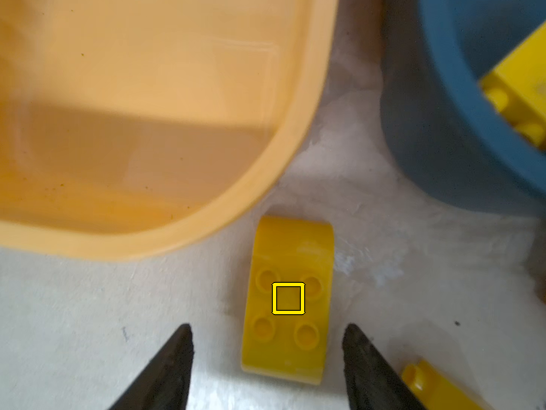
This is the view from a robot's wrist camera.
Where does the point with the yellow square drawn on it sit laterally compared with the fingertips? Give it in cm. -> right: 0.9
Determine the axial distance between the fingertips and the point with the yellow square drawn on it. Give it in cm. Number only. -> 1.0
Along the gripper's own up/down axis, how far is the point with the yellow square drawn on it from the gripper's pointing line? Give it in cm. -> up: 1.2
